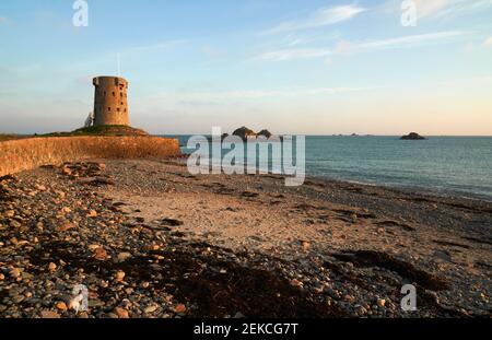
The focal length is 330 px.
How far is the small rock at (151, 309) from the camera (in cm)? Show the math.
Edges: (143, 310), (157, 307)
True size ≈ 28.8 cm
Size in the image = √((157 - 143)² + (310 - 307)²) = 14 px
Depth = focal length · true size / size in the image = 330 · 28.8 / 14 = 678.9 cm
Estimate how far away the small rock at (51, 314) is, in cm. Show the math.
Edges: (40, 314), (60, 314)
True size ≈ 37.1 cm
Size in the image = 60 - 40 = 20 px
Depth = focal length · true size / size in the image = 330 · 37.1 / 20 = 612.1 cm
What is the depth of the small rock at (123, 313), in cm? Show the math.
Edges: (115, 312), (128, 312)
True size ≈ 26.8 cm
Size in the image = 128 - 115 = 13 px
Depth = focal length · true size / size in the image = 330 · 26.8 / 13 = 680.3 cm
